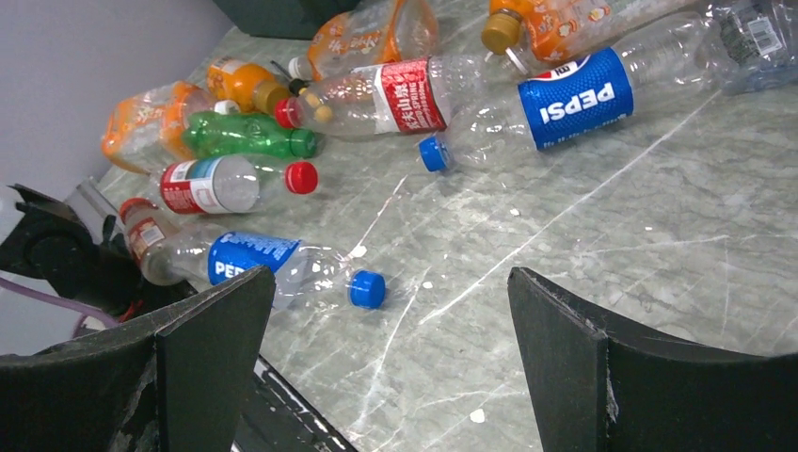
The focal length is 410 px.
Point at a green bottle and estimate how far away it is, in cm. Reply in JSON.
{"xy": [220, 134], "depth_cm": 46.1}
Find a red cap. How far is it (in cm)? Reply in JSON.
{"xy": [300, 171], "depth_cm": 39.6}
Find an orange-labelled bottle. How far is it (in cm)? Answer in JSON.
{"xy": [242, 84], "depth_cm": 50.7}
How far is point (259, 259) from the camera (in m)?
0.36
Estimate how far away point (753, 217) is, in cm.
27.2
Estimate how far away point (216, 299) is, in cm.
10.7
